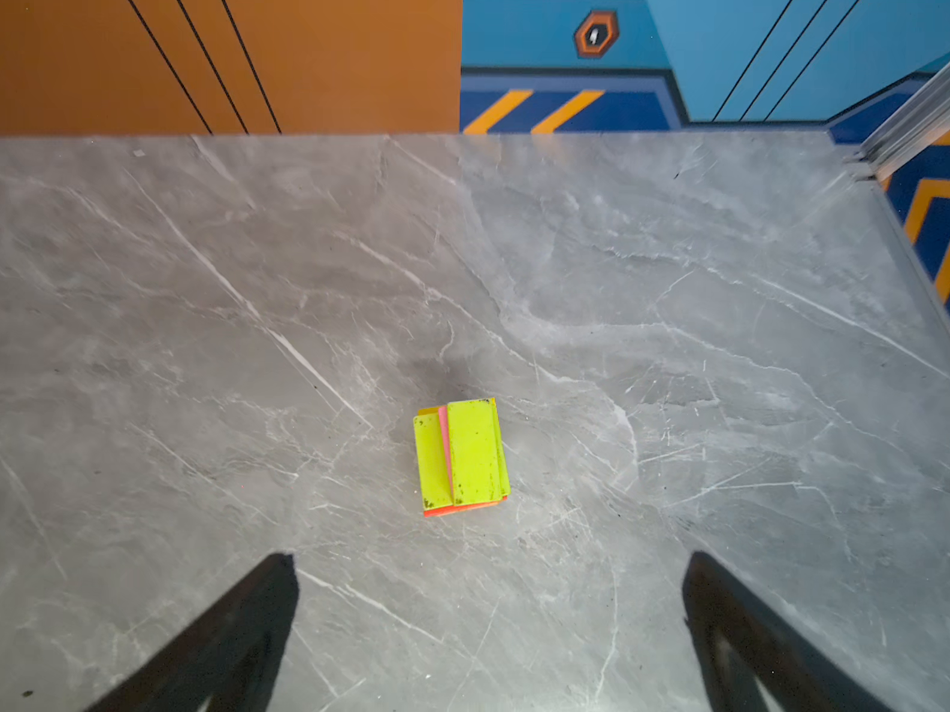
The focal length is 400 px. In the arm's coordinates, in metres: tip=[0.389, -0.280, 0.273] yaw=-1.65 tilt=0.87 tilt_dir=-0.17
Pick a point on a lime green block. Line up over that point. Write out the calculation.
Lime green block: pixel (429, 441)
Where the gripper would land: (451, 543)
Offset right in the image ≈ -0.019 m
Offset up in the image ≈ 0.065 m
Image right, in the arm's axes = (cos(yaw), sin(yaw)) = (cos(-1.65), sin(-1.65)) = (-0.079, -0.997)
Image up, in the arm's axes = (-sin(yaw), cos(yaw)) = (0.997, -0.079)
Move = offset right × image right + offset up × image up = -0.019 × (-0.079, -0.997) + 0.065 × (0.997, -0.079) = (0.066, 0.014) m
Target = tip + move = (0.389, -0.280) + (0.066, 0.014) = (0.455, -0.266) m
Length of the move = √(0.066² + 0.014²) = 0.067 m
Lined up before moving (within 0.02 m)? 0.067 ≥ 0.02, so no
